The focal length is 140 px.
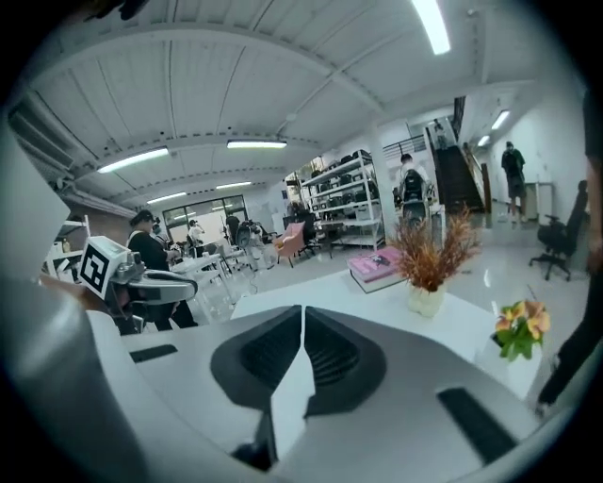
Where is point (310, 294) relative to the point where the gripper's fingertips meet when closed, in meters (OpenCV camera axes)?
(0.036, 0.168, 0.429)

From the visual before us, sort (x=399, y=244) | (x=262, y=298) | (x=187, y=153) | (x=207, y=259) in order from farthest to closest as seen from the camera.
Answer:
(x=187, y=153)
(x=207, y=259)
(x=262, y=298)
(x=399, y=244)

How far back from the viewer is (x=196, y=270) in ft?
4.685

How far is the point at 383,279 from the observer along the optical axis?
0.448 meters

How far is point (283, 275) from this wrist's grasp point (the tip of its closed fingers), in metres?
2.526

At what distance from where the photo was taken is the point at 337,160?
284.8 cm

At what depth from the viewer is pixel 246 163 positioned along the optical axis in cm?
357.8

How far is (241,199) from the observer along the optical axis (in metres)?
4.571

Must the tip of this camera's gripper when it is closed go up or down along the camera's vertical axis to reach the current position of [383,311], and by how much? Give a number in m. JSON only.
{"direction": "down", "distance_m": 0.156}

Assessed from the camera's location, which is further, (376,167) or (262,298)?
(376,167)

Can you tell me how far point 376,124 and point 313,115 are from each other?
48.63 inches

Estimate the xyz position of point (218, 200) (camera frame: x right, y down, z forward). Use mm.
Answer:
(-2869, -1279, 4337)

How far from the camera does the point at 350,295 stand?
0.467 metres

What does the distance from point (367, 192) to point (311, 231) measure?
1457mm

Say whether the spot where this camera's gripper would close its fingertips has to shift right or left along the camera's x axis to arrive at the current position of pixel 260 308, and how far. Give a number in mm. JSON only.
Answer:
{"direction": "left", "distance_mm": 156}

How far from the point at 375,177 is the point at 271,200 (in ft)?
10.920

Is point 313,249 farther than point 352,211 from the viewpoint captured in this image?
Yes

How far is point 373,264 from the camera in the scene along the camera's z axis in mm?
484

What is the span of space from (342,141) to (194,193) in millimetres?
4785

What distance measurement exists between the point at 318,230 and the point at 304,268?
3.483ft

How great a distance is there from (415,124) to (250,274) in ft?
19.619

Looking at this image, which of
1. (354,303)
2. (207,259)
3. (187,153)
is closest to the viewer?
(354,303)

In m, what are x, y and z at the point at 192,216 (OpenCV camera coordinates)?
(-3.686, -0.729, 4.058)

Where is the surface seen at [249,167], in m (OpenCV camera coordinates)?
(-1.597, -2.103, 3.844)

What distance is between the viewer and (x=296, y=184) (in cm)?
449.3

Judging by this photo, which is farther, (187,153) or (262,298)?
(187,153)

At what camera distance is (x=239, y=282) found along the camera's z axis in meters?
2.624
